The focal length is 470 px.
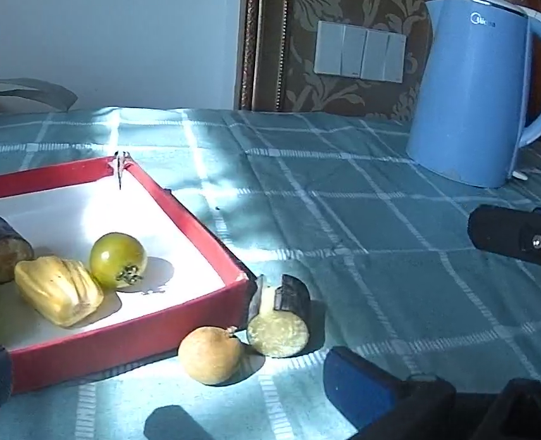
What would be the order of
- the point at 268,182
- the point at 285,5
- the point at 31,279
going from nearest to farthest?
the point at 31,279 → the point at 268,182 → the point at 285,5

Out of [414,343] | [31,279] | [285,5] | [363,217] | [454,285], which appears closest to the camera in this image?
[31,279]

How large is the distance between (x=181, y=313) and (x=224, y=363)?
0.108 ft

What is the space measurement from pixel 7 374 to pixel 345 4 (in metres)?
0.766

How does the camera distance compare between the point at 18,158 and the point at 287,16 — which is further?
the point at 287,16

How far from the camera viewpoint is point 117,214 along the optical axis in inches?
13.62

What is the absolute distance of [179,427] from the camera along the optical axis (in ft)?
0.655

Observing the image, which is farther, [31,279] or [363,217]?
[363,217]

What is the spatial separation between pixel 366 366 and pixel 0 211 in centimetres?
30.5

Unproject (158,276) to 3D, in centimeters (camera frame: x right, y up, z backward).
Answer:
(-7.0, -3.6, -29.2)

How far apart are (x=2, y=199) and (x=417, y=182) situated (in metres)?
0.433

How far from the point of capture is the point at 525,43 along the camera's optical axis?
499mm

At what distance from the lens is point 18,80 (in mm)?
535

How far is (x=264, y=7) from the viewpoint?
26.93 inches

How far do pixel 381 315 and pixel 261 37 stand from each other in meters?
0.540

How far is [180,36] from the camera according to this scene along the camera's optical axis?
0.748m

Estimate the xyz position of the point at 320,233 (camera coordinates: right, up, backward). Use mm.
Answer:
(41, -11, -384)

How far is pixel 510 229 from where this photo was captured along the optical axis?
17.2cm

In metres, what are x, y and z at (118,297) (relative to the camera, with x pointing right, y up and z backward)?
(-0.090, -0.046, -0.268)

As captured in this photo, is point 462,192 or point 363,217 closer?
point 363,217

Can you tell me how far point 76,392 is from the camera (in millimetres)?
204

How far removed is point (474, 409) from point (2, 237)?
267 mm

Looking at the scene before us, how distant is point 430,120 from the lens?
56.8 centimetres
